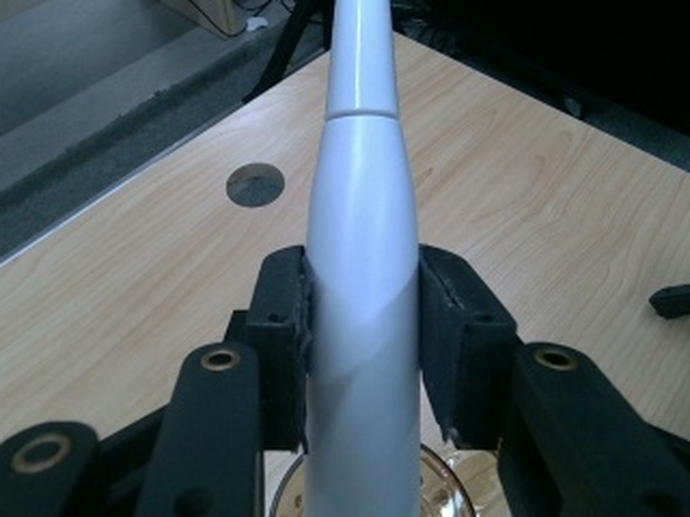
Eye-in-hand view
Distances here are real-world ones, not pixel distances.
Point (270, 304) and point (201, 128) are 51.4 in apart.
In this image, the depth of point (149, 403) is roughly 11.3 in.
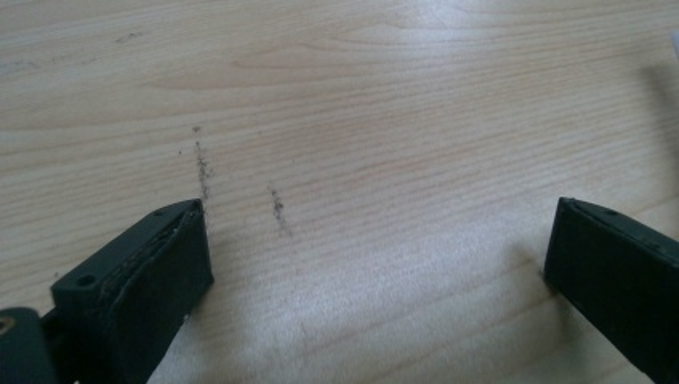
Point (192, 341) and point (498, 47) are 5.7 in apart.
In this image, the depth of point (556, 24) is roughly 5.5 in.
